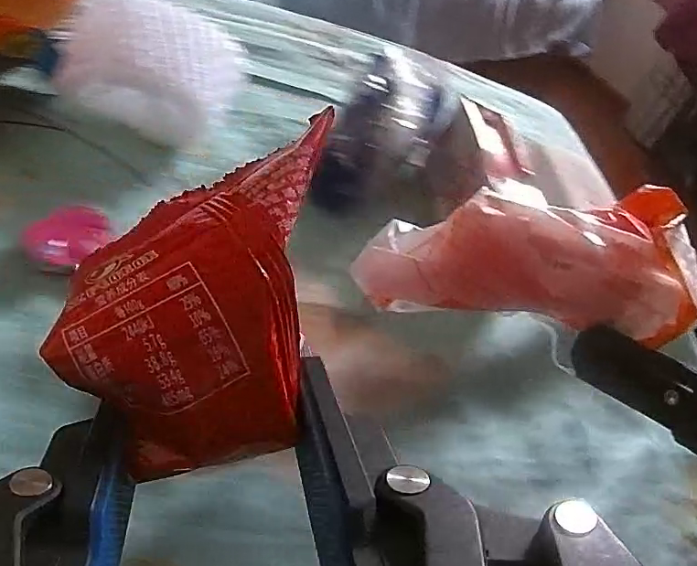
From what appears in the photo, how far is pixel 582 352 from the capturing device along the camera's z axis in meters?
0.168

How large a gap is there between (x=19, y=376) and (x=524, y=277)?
0.150 meters

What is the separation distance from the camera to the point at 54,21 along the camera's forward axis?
243 mm

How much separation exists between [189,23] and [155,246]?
6.67 inches

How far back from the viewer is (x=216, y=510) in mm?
149

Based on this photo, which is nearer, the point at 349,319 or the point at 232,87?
the point at 349,319

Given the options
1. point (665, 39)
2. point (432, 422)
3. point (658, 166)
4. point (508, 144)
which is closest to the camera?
point (432, 422)

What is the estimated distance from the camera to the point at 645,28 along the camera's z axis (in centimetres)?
212.6

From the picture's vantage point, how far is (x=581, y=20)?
1.443 meters

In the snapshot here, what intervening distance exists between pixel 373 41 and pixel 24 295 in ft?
1.072

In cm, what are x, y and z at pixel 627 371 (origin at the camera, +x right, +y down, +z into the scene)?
(8.7, 2.8, 15.7)

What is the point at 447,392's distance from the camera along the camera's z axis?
211 millimetres

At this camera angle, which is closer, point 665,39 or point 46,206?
point 46,206

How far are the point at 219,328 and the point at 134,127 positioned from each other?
0.170m

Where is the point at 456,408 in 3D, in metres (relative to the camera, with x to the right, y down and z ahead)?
(0.042, 0.047, 0.209)

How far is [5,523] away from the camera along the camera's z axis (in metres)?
0.063

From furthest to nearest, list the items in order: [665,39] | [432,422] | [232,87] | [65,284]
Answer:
[665,39]
[232,87]
[432,422]
[65,284]

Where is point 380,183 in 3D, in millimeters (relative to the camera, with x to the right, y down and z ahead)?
(15, -45, 255)

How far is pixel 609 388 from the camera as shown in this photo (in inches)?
6.43

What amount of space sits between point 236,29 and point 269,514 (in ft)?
0.960

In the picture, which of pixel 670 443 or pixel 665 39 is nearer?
pixel 670 443

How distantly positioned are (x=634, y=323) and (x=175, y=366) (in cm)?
14.0

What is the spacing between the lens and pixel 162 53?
210 mm
